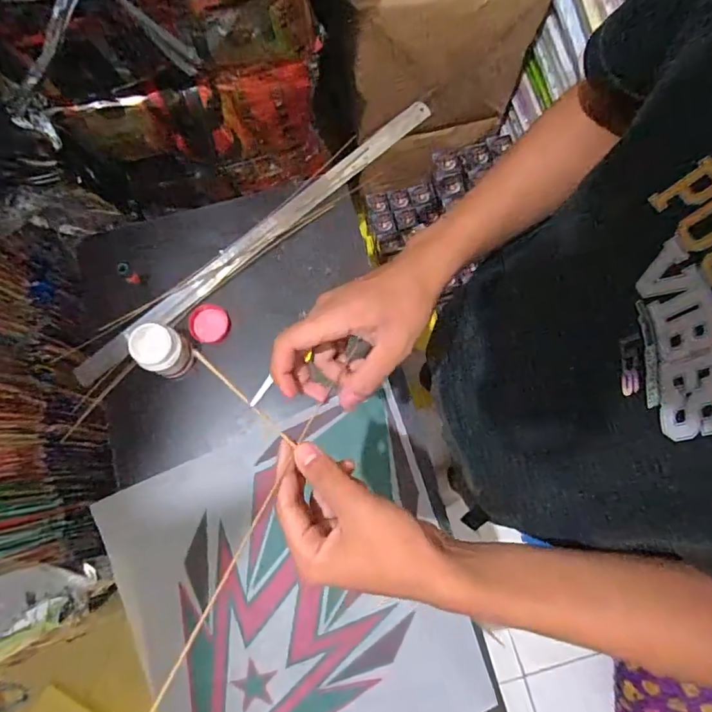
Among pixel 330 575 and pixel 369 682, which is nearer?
pixel 330 575

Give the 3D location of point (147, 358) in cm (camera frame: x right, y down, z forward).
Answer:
(-25.0, 0.3, 60.1)

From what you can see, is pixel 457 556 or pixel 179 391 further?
pixel 179 391

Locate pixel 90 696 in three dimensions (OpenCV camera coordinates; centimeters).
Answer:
(-61.4, 78.6, 115.8)

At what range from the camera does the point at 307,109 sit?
0.853m

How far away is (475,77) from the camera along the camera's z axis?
40.87 inches

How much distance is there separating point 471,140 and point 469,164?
0.196 feet

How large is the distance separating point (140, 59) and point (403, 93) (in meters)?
0.539

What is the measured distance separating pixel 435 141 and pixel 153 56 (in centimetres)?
73.6

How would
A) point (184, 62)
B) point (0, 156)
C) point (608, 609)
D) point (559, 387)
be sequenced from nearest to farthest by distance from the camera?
1. point (608, 609)
2. point (559, 387)
3. point (184, 62)
4. point (0, 156)

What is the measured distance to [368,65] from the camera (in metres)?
0.922

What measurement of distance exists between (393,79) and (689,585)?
0.956m

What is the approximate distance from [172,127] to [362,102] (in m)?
0.433

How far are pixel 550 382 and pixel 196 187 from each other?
0.827 m

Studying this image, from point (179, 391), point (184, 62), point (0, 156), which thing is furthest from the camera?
point (0, 156)

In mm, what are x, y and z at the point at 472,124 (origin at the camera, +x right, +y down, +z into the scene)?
(278, -551, 1192)

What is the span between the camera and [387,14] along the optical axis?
0.823 meters

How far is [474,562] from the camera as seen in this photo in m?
0.337

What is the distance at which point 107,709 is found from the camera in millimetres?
1154

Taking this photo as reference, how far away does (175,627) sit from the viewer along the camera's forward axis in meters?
0.636

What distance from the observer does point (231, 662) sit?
0.614 meters

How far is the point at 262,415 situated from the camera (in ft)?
2.195

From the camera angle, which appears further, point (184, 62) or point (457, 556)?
point (184, 62)
